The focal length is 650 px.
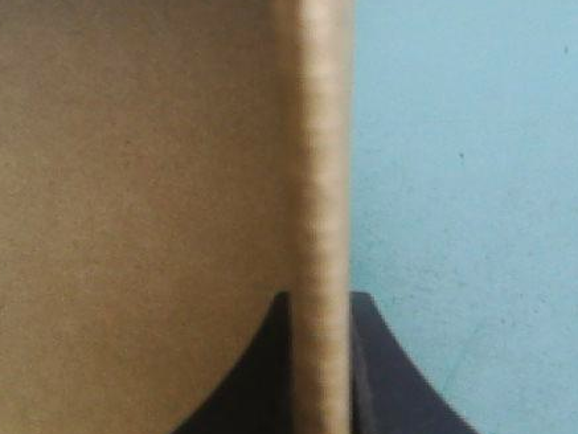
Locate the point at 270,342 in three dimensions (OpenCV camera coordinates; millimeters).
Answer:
(-3, 19, 99)

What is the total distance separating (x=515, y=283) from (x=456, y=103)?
0.342 ft

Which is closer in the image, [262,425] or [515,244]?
[262,425]

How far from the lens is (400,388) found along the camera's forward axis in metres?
0.09

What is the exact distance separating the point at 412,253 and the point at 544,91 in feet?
0.40

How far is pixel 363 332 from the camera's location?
0.10m

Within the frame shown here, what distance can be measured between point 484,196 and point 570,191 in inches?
1.83

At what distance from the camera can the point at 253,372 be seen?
0.09 metres

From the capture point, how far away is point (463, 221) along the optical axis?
350 millimetres

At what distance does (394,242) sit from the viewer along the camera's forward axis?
35.0cm

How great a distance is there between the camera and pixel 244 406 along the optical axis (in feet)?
0.27

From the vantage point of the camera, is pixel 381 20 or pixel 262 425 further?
pixel 381 20

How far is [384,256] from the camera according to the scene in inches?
13.75

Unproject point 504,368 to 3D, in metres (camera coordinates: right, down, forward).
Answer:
(0.109, 0.076, 0.333)

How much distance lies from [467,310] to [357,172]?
9.3 cm

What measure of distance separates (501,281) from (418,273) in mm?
43

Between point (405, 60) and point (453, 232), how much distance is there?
104mm

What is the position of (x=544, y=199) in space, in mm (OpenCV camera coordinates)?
(138, -10, 350)

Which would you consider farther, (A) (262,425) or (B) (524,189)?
(B) (524,189)

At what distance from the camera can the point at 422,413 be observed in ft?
0.27

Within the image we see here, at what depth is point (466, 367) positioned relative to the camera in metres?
0.34
